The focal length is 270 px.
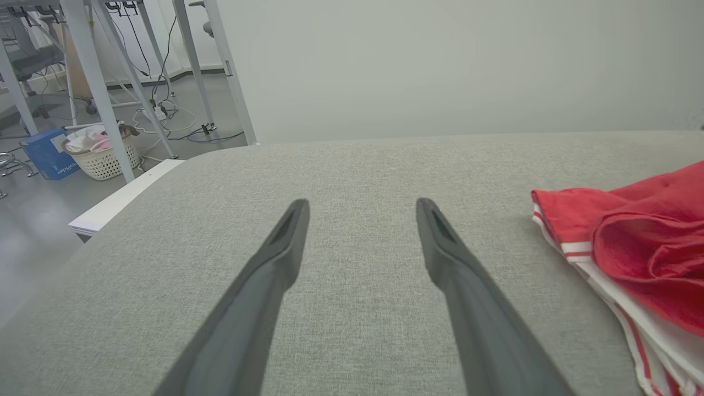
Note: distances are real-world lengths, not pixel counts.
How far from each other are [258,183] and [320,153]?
0.108m

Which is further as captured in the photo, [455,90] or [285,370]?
[455,90]

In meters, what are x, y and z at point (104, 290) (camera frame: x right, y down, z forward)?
(-0.231, 0.095, 0.237)

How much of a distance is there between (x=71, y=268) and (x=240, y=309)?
0.352 meters

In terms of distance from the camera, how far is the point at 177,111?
1.961 meters

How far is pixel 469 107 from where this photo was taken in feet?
2.068

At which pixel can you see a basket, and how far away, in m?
[104, 156], 1.120 m

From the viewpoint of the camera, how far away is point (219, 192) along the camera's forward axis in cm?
34.5

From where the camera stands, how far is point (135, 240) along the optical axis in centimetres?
29.0

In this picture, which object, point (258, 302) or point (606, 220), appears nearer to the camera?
point (258, 302)

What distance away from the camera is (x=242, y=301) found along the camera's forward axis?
6.3 cm

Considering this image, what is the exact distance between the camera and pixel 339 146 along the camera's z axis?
43.6 centimetres

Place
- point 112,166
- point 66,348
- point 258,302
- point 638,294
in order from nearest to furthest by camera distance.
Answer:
point 258,302
point 638,294
point 66,348
point 112,166

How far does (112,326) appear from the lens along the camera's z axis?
0.206 metres

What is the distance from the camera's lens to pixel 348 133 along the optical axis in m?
0.706

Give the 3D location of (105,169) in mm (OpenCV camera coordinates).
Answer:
(-1105, -83, 1156)

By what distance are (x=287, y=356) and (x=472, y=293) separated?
0.163m

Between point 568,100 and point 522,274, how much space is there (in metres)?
0.588
